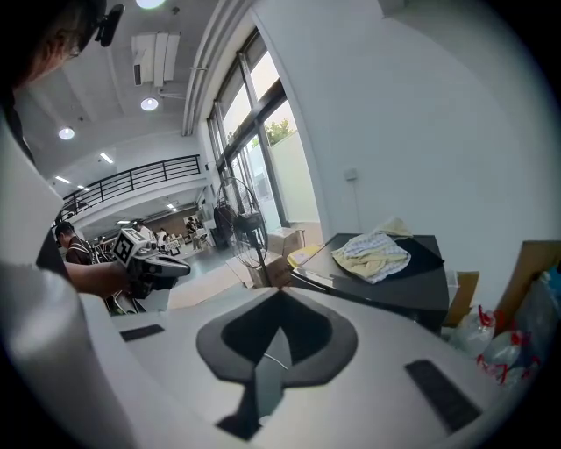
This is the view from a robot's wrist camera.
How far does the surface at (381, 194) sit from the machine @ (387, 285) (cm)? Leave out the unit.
71.2

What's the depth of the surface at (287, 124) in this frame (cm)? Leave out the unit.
157.1

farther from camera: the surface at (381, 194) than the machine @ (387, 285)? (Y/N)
Y

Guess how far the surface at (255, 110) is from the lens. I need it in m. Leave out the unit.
1.719

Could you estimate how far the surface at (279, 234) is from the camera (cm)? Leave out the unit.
177.3

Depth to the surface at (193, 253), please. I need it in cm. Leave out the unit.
428.7

